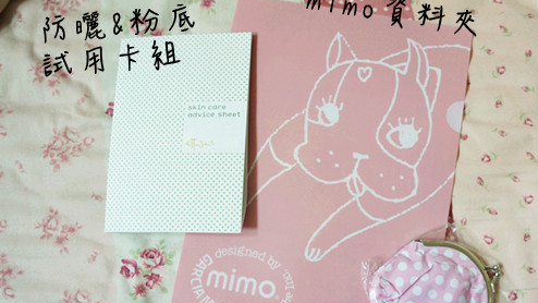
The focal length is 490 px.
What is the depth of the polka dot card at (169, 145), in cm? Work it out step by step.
Endpoints: (178, 34), (178, 232)
True size ≈ 17.8 cm
Apparent size = 232 − 34 = 198 px
Depth = focal length × true size / apparent size = 490 × 17.8 / 198 = 44.1 cm
